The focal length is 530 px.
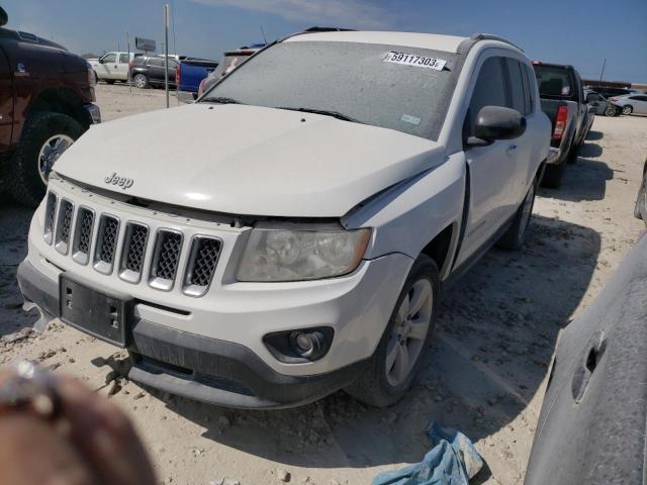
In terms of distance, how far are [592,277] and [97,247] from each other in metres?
4.44

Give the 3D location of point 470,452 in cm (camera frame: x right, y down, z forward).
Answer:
(65, 93, 235)

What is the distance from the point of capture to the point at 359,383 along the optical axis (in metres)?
2.42

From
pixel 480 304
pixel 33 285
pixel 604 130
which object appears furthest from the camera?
pixel 604 130

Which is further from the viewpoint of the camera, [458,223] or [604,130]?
[604,130]

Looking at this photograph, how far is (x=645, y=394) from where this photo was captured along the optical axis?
3.88 ft

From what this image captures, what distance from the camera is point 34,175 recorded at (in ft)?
15.9

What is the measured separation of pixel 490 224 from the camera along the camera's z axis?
12.6 feet

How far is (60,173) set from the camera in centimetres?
250

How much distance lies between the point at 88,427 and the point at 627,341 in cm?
135

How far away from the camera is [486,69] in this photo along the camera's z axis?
3.54 m

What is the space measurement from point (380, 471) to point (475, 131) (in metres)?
1.87

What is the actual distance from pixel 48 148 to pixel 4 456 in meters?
5.12

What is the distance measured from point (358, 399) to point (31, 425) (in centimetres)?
221

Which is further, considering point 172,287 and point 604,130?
point 604,130

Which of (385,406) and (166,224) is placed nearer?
(166,224)

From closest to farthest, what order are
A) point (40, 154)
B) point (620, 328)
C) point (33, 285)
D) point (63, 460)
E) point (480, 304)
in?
point (63, 460), point (620, 328), point (33, 285), point (480, 304), point (40, 154)

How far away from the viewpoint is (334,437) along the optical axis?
2508 millimetres

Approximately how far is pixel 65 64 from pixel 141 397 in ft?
12.8

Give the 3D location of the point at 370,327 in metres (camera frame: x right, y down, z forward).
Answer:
(0.19, 0.35, 2.16)

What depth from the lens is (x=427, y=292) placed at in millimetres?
2750

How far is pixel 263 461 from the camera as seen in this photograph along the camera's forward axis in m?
2.32

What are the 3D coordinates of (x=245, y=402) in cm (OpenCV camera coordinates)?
(-31, 63, 208)
